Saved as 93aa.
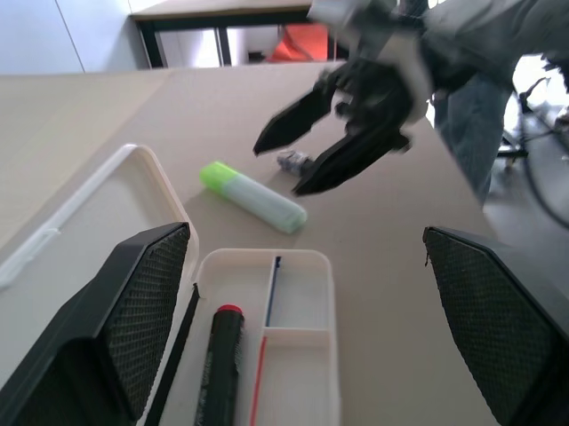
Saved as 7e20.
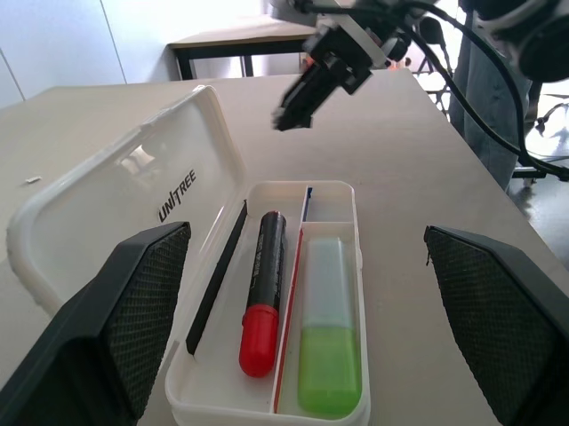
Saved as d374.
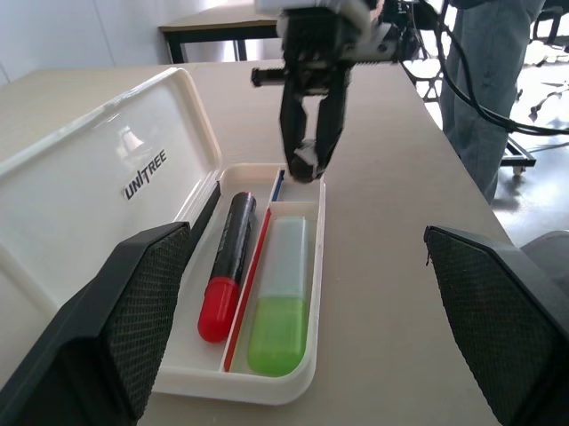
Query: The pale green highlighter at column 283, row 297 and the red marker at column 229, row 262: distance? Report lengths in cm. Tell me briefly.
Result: Estimated: 3.9 cm.
